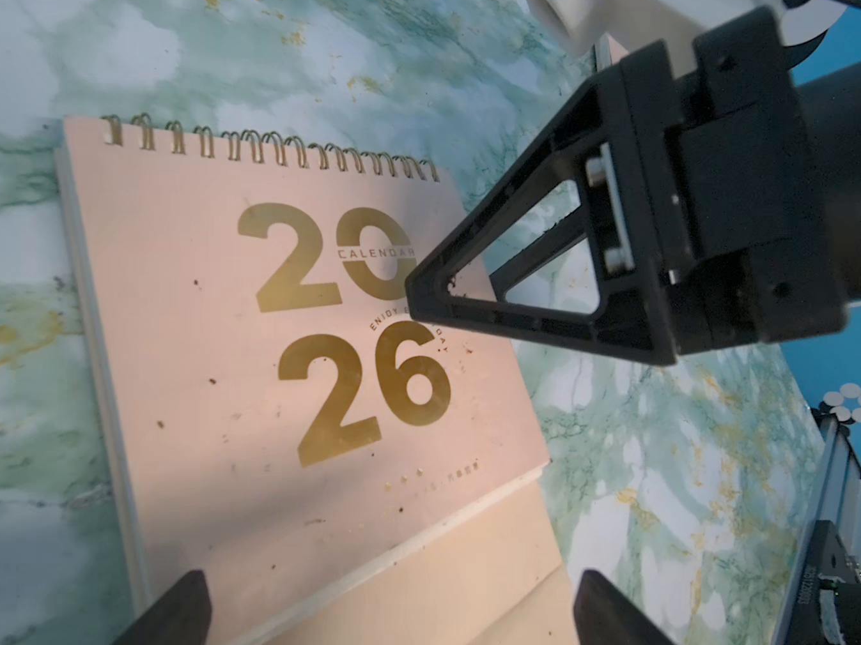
horizontal and vertical fingertip correction for the angled peach calendar = Left 21 millimeters, then up 9 millimeters.
approach-axis distance from the jaw tips to the angled peach calendar = 45 millimeters.
